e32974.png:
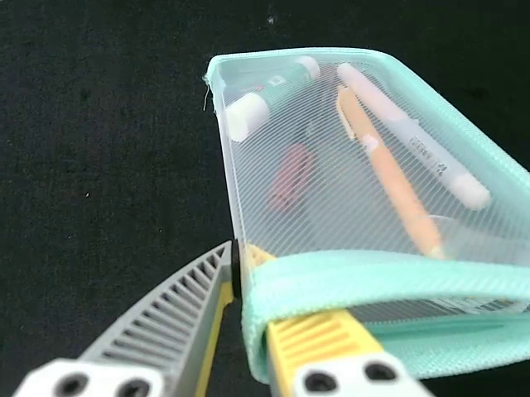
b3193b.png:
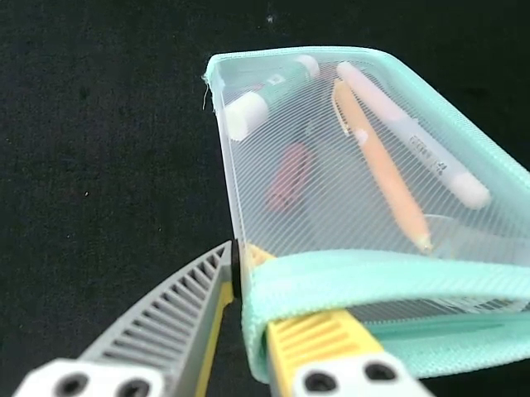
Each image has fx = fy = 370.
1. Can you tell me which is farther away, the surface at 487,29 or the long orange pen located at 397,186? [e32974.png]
the surface at 487,29
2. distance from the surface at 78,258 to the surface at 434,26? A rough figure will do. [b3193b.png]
0.31 m
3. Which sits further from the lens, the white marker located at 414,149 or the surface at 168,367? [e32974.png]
the white marker located at 414,149
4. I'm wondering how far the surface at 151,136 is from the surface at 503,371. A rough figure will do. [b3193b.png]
0.28 m
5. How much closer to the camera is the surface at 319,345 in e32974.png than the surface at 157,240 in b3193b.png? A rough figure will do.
0.17 m
